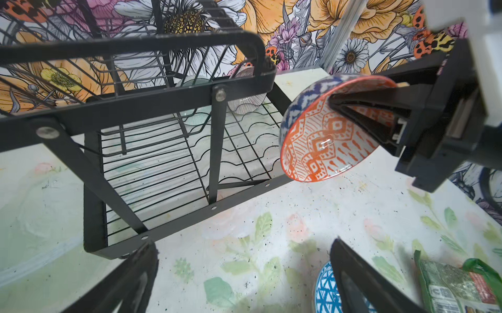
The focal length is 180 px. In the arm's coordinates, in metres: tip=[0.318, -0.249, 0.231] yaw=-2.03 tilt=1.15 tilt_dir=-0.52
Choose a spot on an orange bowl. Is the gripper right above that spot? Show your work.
Orange bowl: pixel (325, 130)
Spot straight below the gripper: (221, 285)
Error right in the image ≈ 0.105 m
Error up in the image ≈ 0.131 m
Image right, in the arm's axes = (cos(yaw), sin(yaw)) = (cos(-2.03), sin(-2.03)) = (-0.443, -0.896)
Image up, in the arm's axes = (-sin(yaw), cos(yaw)) = (0.896, -0.443)
Move = error right * image right + error up * image up = 0.105 * (-0.443, -0.896) + 0.131 * (0.896, -0.443) = (0.071, -0.152) m
Goal = tip + move = (0.318, -0.249) + (0.071, -0.152) = (0.389, -0.401) m
Distance to move = sqrt(0.071^2 + (-0.152)^2) = 0.168 m
Lined up (within 0.02 m)? 0.168 >= 0.02, so no
